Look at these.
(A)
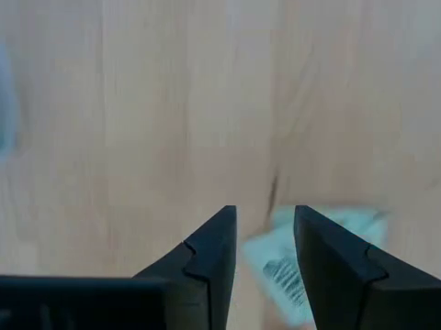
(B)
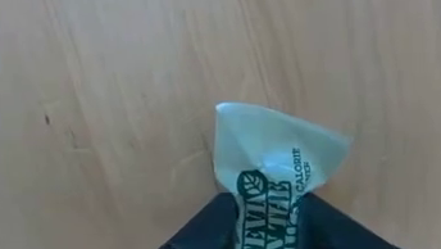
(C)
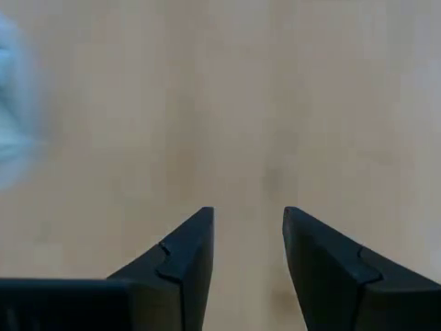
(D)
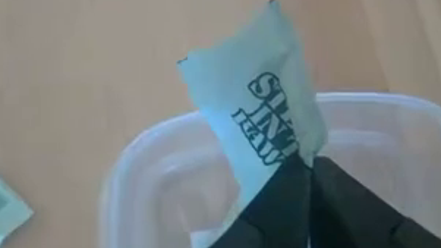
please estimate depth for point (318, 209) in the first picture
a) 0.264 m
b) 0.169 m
b)
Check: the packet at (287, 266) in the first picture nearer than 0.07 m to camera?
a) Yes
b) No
b)
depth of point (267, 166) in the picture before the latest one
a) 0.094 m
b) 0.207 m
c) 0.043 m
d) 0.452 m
b)
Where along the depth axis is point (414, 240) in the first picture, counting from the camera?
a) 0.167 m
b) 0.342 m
a)
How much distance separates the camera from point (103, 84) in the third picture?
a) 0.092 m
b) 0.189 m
b)
